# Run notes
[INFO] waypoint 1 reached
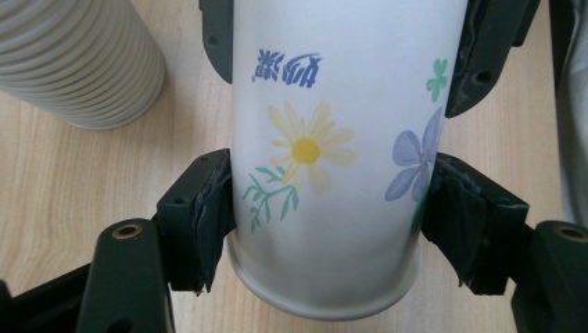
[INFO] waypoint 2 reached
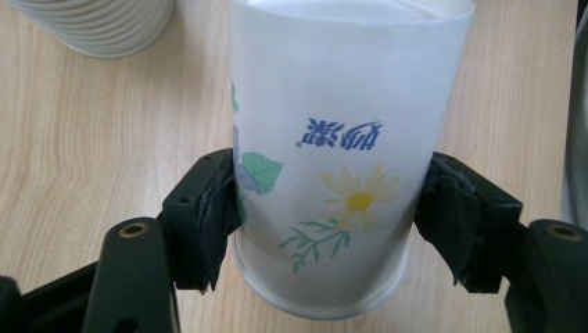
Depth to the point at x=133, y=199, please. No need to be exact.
166 mm
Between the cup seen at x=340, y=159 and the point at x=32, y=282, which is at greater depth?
The point at x=32, y=282
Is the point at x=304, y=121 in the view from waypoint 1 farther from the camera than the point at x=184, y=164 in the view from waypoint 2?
No
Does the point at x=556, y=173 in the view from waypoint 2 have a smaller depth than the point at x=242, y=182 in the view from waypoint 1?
No
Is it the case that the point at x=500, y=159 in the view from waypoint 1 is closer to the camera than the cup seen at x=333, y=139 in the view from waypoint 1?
No
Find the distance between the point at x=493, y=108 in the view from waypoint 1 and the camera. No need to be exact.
198 mm
